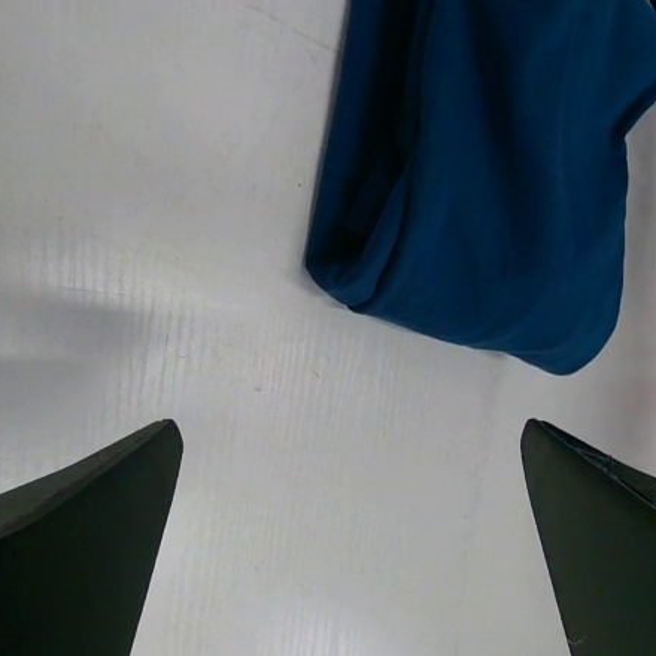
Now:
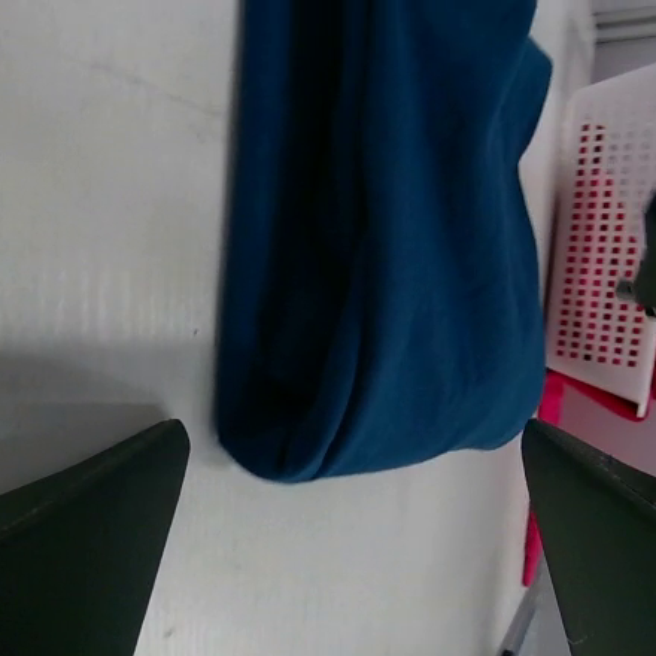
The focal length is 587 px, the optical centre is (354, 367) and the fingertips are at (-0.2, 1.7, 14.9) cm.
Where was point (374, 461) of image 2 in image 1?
[419, 314]
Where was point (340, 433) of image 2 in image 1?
[385, 270]
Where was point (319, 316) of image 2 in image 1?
[384, 192]
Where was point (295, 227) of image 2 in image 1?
[379, 134]
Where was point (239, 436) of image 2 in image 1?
[318, 265]
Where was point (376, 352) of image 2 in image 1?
[415, 214]
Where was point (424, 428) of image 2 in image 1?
[466, 301]
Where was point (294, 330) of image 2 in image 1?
[366, 200]
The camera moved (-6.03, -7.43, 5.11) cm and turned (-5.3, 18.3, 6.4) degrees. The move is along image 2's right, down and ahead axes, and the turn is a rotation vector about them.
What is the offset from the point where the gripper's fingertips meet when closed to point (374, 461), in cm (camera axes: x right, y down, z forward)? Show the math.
Same point in image 1: (419, 314)
Lens distortion: small
With the camera's turn undone = (419, 314) rotated by (5.3, -18.3, -6.4) degrees = (220, 260)
Disparity in y = 260 - 461 = -201 px
Pixels from centre = 260 - 367 = -107 px
Depth = (focal length * move down - pixels from centre * move ahead) / disparity = (587 * (-7.43) - (-107) * 5.11) / (-201) = (-4361.41 - (-546.77)) / (-201) = -3814.64 / (-201) = 19.0 cm
Right of the camera = (x - centre x) * depth / focal length = (374 - 354) * 19.0 / 587 = 0.6 cm
Down from the camera = (y - centre y) * depth / focal length = (461 - 367) * 19.0 / 587 = 3.0 cm
From the fingertips = (right, down, depth) - fingertips = (0.6, 3.0, 19.0) - (-0.2, 1.7, 14.9) = (0.8, 1.3, 4.1) cm
Between the fingers? no
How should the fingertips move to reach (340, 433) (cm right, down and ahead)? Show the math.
Same point in image 1: (385, 270)
Lens distortion: small
With the camera's turn undone = (385, 270) rotated by (5.3, -18.3, -6.4) degrees = (177, 216)
Disparity in y = 216 - 433 = -217 px
Pixels from centre = 216 - 367 = -151 px
Depth = (focal length * move down - pixels from centre * move ahead) / disparity = (587 * (-7.43) - (-151) * 5.11) / (-217) = (-4361.41 - (-771.61)) / (-217) = -3589.8 / (-217) = 16.5 cm
Right of the camera = (x - centre x) * depth / focal length = (340 - 354) * 16.5 / 587 = -0.4 cm
Down from the camera = (y - centre y) * depth / focal length = (433 - 367) * 16.5 / 587 = 1.9 cm
From the fingertips = (right, down, depth) - fingertips = (-0.4, 1.9, 16.5) - (-0.2, 1.7, 14.9) = (-0.2, 0.2, 1.6) cm
Between the fingers? maybe
